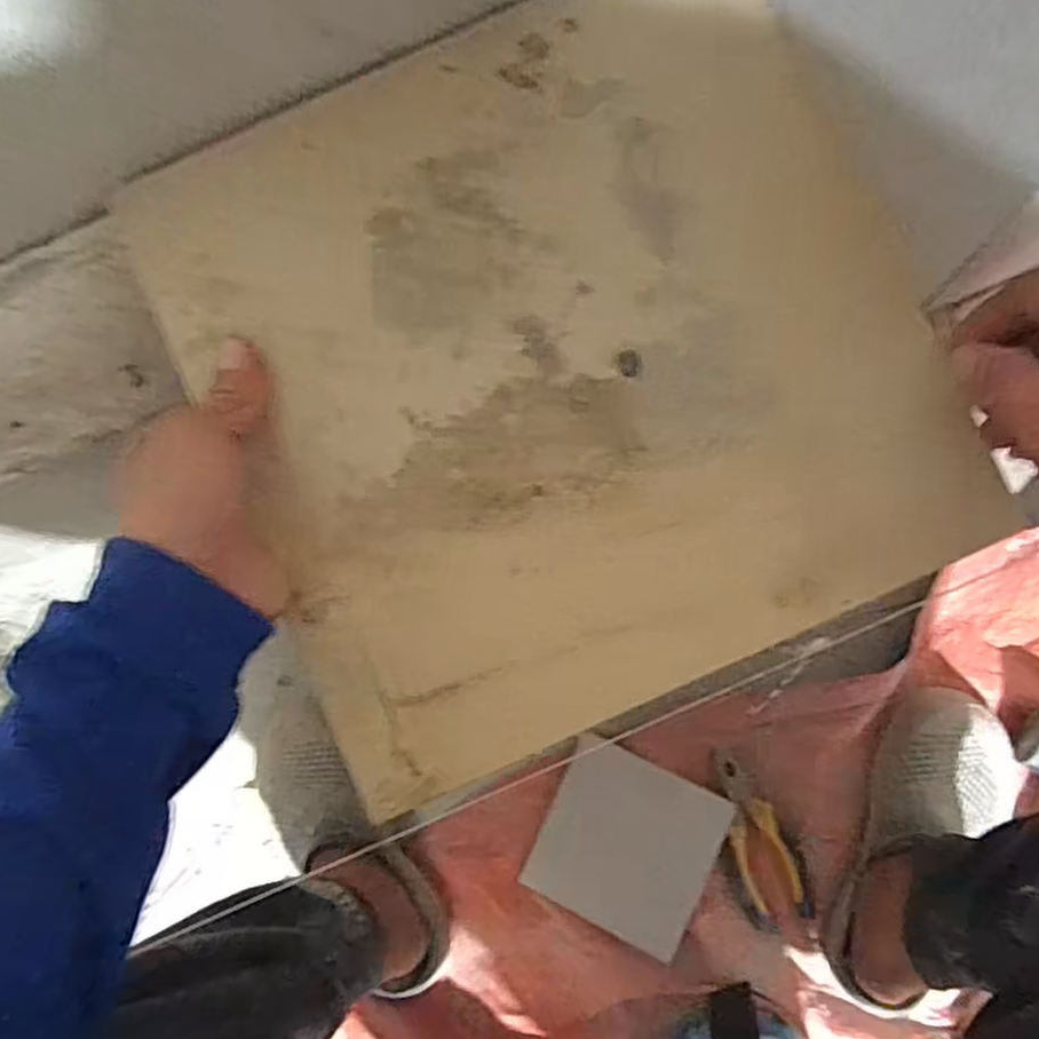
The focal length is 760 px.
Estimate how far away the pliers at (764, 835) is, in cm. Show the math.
Edge pixels: (722, 754), (782, 931)
Actual size parallel to the image plane ≈ 16.7 cm
Size in pixels = √((782 - 722)² + (931 - 754)²) = 187 px
Distance = focal length · actual size / size in pixels = 760 · 16.7 / 187 = 67.9 cm
